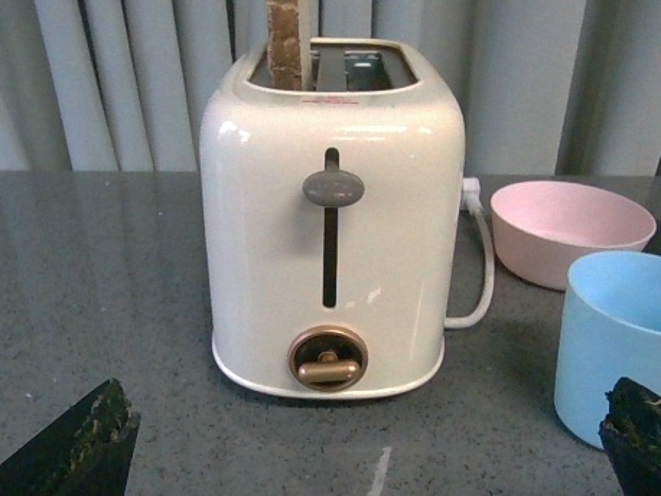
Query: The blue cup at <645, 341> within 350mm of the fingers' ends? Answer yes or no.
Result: Yes.
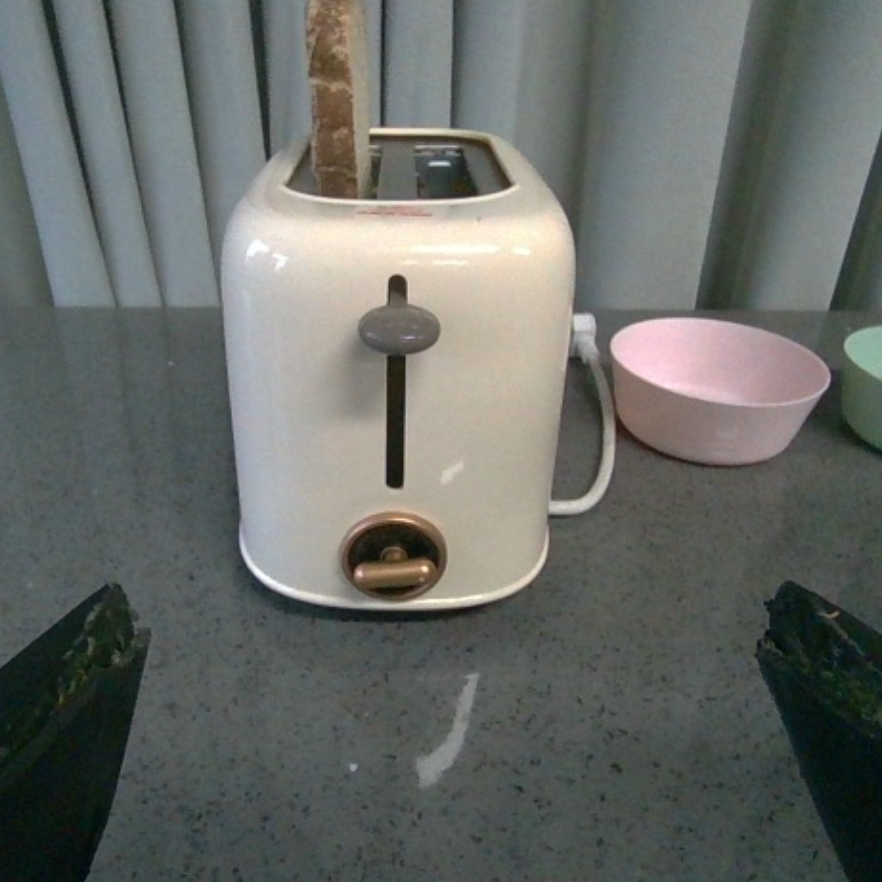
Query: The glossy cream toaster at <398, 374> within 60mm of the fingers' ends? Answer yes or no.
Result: No.
